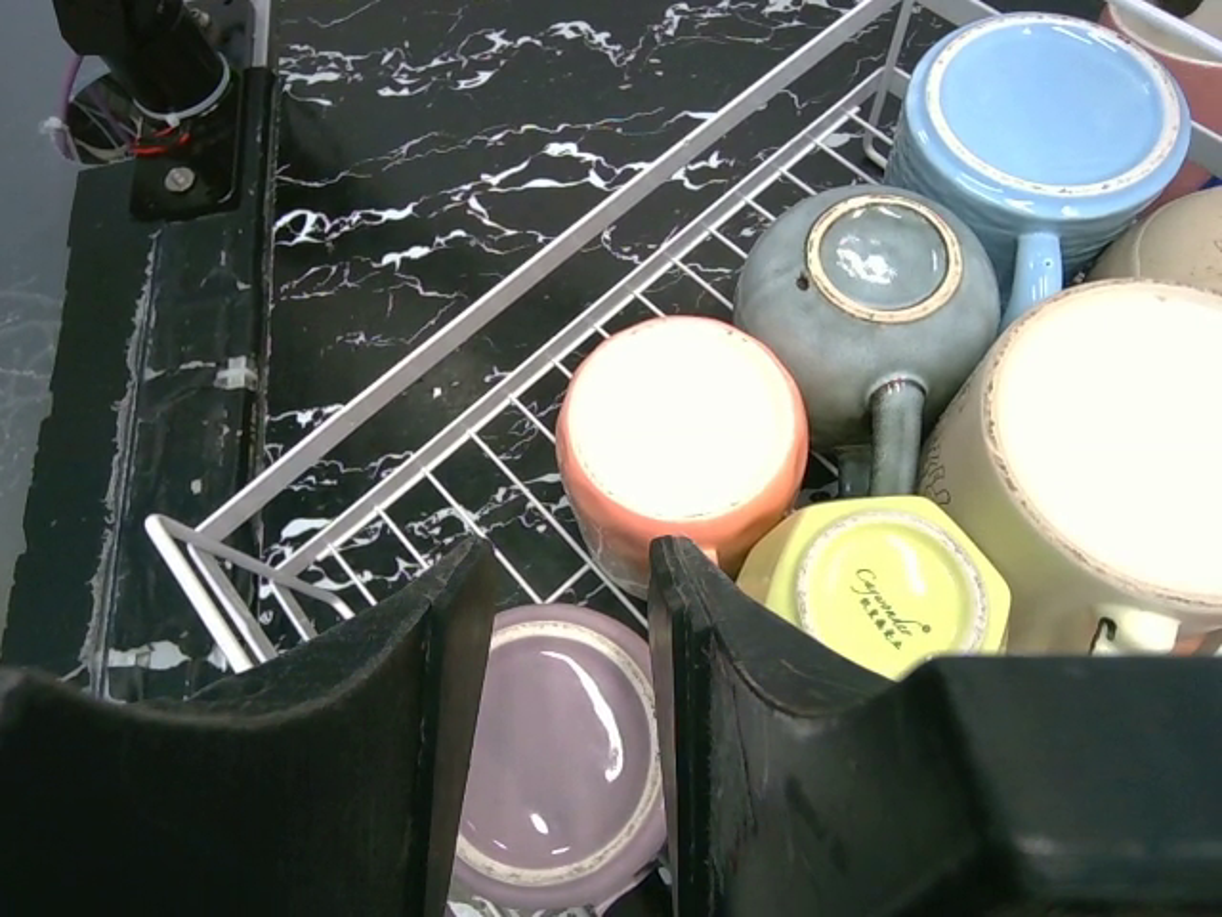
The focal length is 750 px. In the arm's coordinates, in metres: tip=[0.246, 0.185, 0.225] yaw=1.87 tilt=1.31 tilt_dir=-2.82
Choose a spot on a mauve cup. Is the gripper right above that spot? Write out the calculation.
Mauve cup: at (562, 830)
Where the gripper would land: (604, 634)
Error right in the picture ~ -0.011 m
Error up in the picture ~ -0.053 m
Picture right, in the arm's axes = (cos(yaw), sin(yaw)) = (cos(1.87), sin(1.87)) = (-0.295, 0.956)
Picture up, in the arm's axes = (-sin(yaw), cos(yaw)) = (-0.956, -0.295)
Move = error right * picture right + error up * picture up = -0.011 * (-0.295, 0.956) + (-0.053) * (-0.956, -0.295) = (0.054, 0.005) m
Target = tip + move = (0.246, 0.185) + (0.054, 0.005) = (0.300, 0.190) m
Distance to move = sqrt(0.054**2 + 0.005**2) = 0.054 m
Lined up (within 0.02 m)? 0.054 >= 0.02, so no
